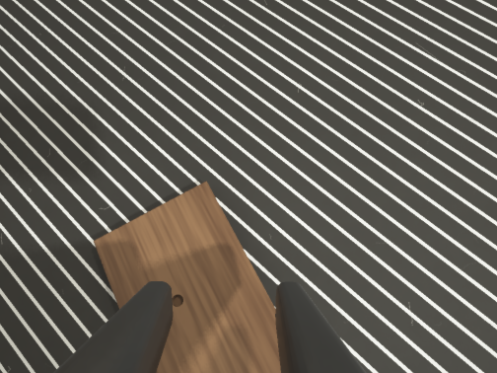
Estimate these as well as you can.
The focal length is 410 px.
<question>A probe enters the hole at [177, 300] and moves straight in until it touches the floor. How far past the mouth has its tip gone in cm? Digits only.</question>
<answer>0.3</answer>
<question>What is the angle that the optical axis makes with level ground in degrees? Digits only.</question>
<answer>66</answer>
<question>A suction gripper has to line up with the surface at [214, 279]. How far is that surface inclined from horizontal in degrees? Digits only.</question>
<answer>0</answer>
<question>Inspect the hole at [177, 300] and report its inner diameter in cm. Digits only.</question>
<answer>0.4</answer>
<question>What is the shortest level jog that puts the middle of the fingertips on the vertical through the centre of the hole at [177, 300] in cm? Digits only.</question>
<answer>2.5</answer>
